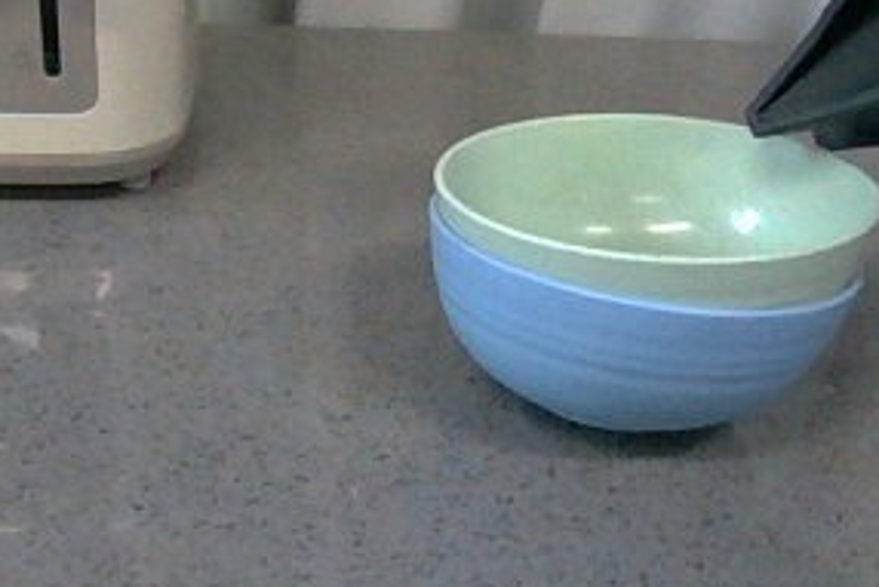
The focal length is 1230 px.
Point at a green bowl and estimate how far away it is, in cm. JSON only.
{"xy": [610, 201], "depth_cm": 44.0}
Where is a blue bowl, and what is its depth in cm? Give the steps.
Pixel: (610, 361)
Endpoints: (445, 302), (807, 368)
Apparent span = √((807 − 445)² + (368 − 302)²) = 368 px
Actual span ≈ 10.4 cm
Distance = focal length × actual span / apparent span = 1230 × 10.4 / 368 = 34.8 cm
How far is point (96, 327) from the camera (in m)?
0.439
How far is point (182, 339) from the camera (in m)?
0.433
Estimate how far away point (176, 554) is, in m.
0.335
